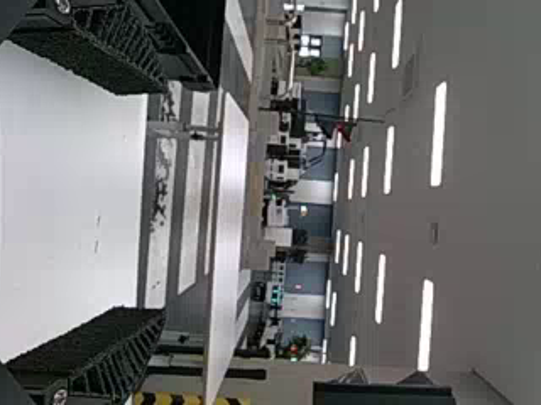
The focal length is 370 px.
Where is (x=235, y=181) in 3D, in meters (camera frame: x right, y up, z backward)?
(-0.146, 0.092, -1.609)

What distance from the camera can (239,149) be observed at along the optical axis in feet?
5.432

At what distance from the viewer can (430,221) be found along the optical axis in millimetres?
4471

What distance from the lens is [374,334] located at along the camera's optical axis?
22.433 feet

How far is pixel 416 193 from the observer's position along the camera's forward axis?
16.571 feet

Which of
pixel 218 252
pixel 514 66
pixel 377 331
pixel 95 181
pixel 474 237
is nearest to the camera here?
pixel 95 181

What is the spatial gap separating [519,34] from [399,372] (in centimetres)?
296.8

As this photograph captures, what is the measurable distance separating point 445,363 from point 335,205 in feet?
27.742

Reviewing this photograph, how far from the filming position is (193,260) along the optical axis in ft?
12.490

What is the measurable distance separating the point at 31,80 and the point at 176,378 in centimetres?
272.7

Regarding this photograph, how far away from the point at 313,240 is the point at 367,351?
559.6cm

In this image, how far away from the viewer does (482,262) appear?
311.0cm

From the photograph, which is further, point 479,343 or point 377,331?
point 377,331

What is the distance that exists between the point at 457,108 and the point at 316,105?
314.00 inches

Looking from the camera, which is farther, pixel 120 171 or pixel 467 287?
pixel 467 287

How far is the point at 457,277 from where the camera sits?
3.567 metres

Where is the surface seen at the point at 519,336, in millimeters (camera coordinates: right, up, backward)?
(1811, -982, -2494)

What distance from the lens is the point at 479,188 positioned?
326.0 centimetres

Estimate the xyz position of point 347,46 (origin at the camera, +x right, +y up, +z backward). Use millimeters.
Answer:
(2356, 4783, -10976)

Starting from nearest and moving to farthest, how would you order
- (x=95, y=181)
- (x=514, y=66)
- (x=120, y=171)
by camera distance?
(x=95, y=181) < (x=120, y=171) < (x=514, y=66)

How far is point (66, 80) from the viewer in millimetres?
447

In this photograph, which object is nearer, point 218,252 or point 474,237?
point 218,252

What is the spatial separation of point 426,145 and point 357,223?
15.744 ft
